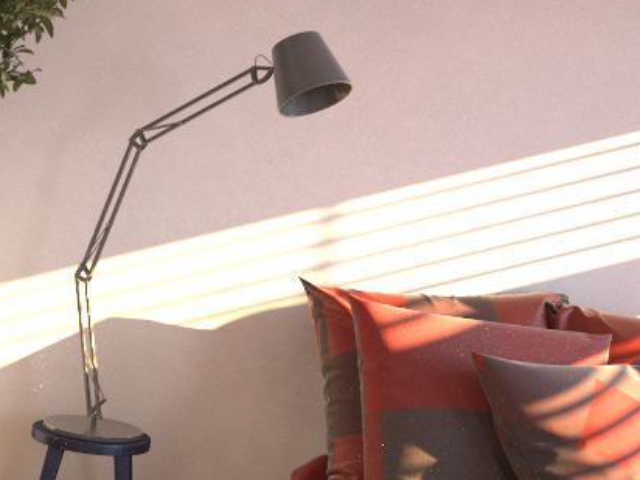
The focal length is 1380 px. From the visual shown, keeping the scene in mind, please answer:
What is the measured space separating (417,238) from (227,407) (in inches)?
29.4

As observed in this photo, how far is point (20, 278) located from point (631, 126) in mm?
1831

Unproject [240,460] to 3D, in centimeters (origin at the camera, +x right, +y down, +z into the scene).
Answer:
(-24, 66, 409)

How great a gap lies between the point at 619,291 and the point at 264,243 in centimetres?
105

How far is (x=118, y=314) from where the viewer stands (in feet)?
13.2

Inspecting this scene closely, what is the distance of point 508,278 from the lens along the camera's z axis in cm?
414

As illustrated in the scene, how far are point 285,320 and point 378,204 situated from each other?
435 mm

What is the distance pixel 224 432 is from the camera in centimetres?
408

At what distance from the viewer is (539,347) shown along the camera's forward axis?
366cm

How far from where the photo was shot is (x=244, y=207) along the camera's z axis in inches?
160

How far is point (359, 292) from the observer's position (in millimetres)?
3881

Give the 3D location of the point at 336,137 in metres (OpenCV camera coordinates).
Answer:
(0.04, -0.29, 4.07)

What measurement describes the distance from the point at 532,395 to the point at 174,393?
117 cm

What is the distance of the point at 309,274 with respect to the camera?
4.08 metres

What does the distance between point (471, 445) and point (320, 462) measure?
0.65 meters

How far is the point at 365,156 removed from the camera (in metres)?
4.08

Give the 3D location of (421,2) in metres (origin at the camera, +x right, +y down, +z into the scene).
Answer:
(0.28, -0.68, 4.07)

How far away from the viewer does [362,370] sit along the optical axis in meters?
3.53
